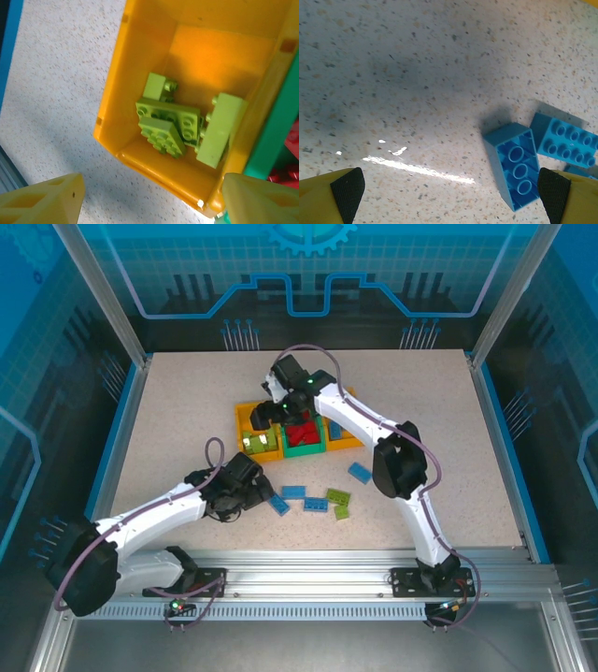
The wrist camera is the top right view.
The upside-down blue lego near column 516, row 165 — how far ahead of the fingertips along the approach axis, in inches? 1.5in
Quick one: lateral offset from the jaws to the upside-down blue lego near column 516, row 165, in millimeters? 50mm right
